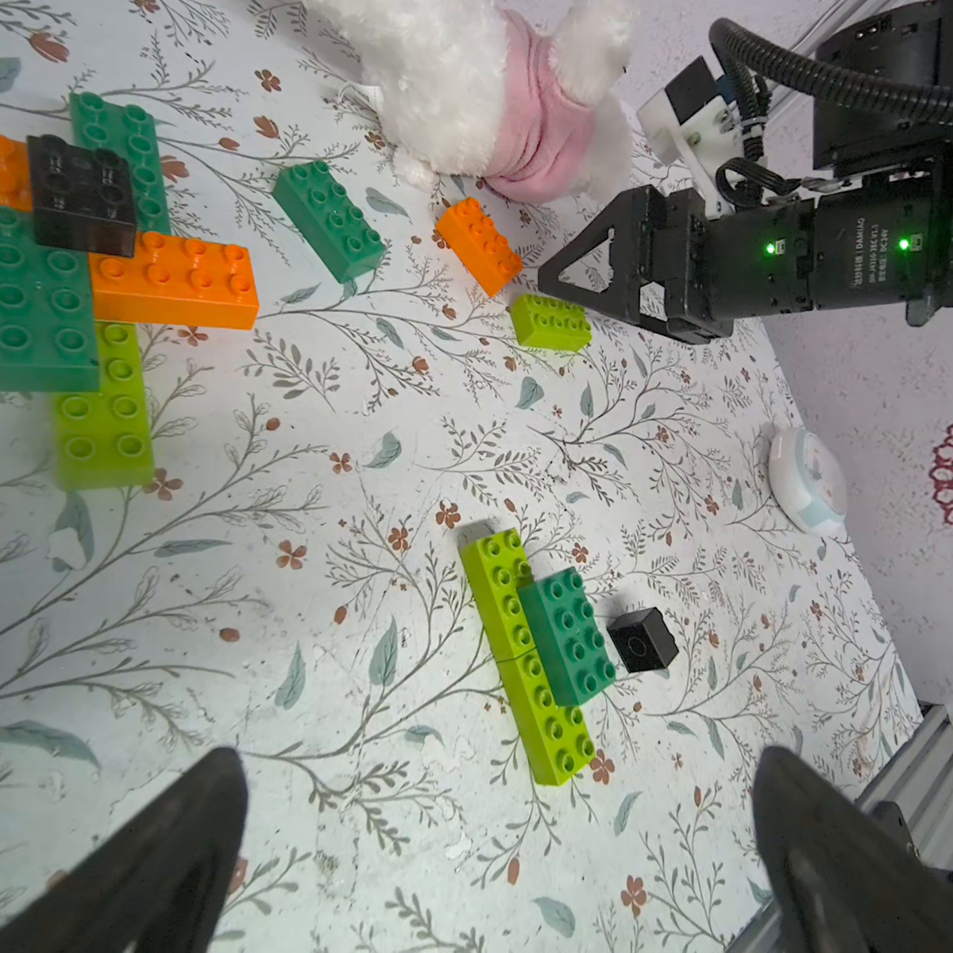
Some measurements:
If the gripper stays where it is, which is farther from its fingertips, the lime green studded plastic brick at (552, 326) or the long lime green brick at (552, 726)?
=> lime green studded plastic brick
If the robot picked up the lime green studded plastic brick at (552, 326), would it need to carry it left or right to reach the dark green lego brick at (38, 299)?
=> left
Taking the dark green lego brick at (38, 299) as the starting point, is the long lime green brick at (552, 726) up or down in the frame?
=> down
